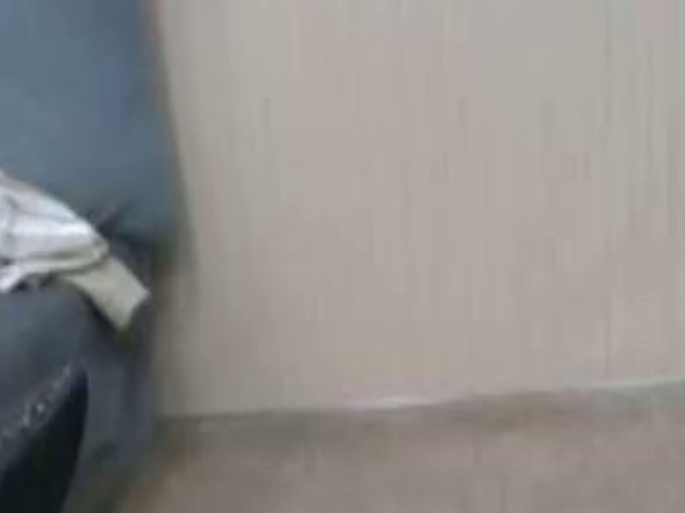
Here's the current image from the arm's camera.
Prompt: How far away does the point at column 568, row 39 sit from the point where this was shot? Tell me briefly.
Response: Approximately 133 cm.

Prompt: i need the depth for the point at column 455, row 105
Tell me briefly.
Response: It's about 136 cm away.

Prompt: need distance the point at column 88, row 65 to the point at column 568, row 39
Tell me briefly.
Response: About 71 cm.

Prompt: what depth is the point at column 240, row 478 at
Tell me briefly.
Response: Depth: 128 cm.

